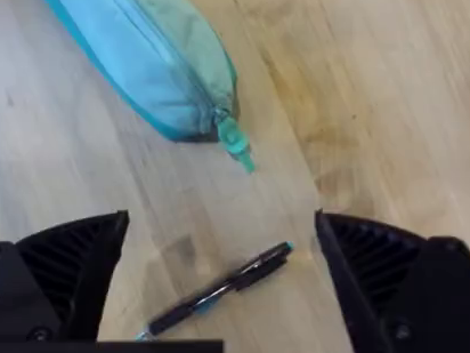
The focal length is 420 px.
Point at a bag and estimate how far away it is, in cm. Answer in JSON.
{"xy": [146, 37], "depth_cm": 26.2}
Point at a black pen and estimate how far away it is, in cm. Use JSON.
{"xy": [267, 263], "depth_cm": 32.8}
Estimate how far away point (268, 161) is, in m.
0.343
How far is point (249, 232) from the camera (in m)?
0.340
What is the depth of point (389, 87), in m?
0.342
